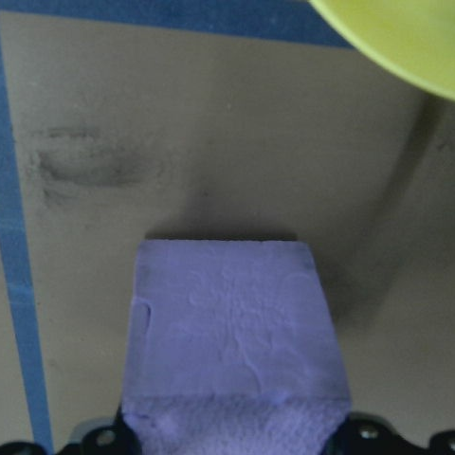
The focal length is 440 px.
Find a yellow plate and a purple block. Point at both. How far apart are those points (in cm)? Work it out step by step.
Yellow plate: at (430, 42), depth ≈ 10.7 cm
Purple block: at (235, 372), depth ≈ 10.7 cm
Offset across the image ≈ 9.4 cm
Depth offset = 10.7 − 10.7 = 0.0 cm
Total distance = √(offset across the image² + depth offset²) = √(9.4² + 0.0²) = 9.4 cm
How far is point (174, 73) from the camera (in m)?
0.123
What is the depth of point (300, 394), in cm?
10.4
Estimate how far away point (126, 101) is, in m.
0.128
